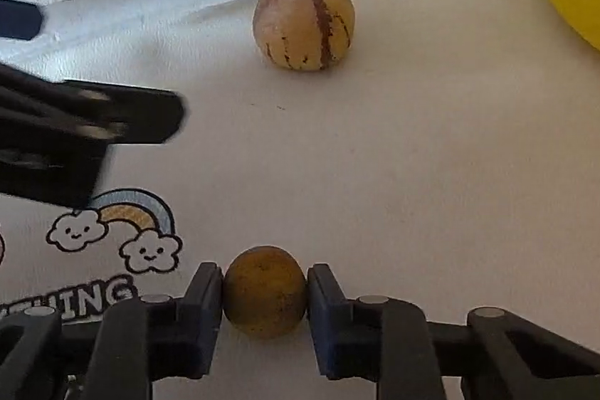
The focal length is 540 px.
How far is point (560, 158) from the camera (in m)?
0.197
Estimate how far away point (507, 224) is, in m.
0.182
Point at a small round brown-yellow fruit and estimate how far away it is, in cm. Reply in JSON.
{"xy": [264, 287], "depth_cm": 13.0}
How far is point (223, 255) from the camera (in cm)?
19.0
